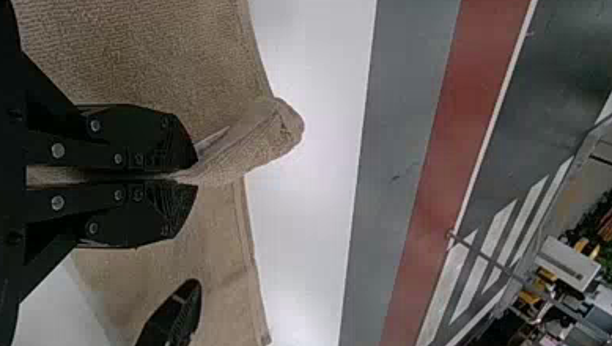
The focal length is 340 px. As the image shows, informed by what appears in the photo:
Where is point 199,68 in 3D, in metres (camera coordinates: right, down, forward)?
(-0.092, -0.090, 0.295)

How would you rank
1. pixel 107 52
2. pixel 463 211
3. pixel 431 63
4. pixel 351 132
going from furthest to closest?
1. pixel 463 211
2. pixel 431 63
3. pixel 351 132
4. pixel 107 52

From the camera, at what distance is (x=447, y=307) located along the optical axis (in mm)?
4563

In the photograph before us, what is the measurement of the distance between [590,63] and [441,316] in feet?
11.753

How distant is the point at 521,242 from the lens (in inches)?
220.81

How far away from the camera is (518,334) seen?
7142 millimetres

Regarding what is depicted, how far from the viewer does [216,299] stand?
0.428 m

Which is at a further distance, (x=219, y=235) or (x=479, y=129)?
(x=479, y=129)

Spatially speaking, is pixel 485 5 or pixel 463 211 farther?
pixel 463 211

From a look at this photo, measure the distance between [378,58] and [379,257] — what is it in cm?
153.2

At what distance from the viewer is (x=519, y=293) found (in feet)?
23.521

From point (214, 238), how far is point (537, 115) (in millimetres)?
3913

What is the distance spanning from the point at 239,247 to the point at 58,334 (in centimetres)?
19.1

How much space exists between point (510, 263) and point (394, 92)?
214.99 inches

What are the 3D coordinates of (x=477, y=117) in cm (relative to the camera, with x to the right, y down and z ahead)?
(128.5, -41.9, 252.6)

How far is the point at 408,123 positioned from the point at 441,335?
4.468 metres

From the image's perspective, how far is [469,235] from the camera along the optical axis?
3.693m

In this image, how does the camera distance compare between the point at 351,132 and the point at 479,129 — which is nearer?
the point at 351,132

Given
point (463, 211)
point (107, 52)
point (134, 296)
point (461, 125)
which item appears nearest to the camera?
point (107, 52)

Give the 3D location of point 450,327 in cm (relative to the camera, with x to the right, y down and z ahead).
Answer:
(228.2, 244.6, 527.8)

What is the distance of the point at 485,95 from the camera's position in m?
2.443

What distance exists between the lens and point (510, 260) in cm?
567.2

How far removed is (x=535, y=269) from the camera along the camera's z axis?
22.855 ft
